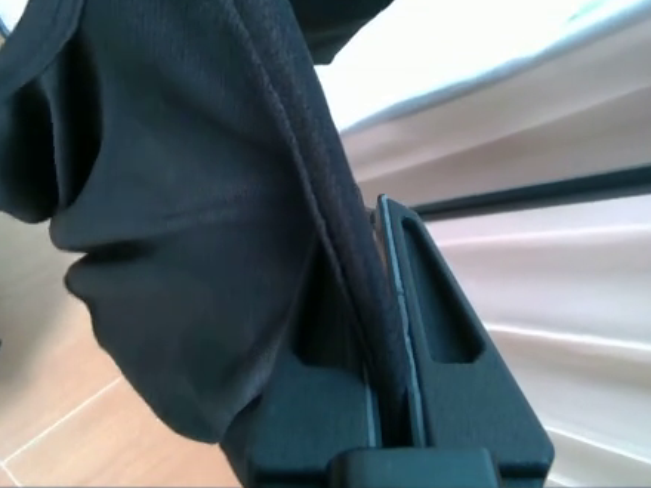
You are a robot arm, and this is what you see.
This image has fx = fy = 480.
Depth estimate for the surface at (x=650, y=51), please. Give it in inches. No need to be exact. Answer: 16 inches.
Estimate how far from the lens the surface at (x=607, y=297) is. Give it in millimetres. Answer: 619 millimetres.
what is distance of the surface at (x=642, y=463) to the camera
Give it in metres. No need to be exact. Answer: 0.68 metres.
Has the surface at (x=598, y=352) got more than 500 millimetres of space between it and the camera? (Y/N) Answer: Y.
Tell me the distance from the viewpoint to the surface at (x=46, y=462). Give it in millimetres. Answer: 1065 millimetres.
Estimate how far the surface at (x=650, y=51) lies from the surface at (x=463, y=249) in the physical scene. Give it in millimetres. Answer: 409 millimetres.
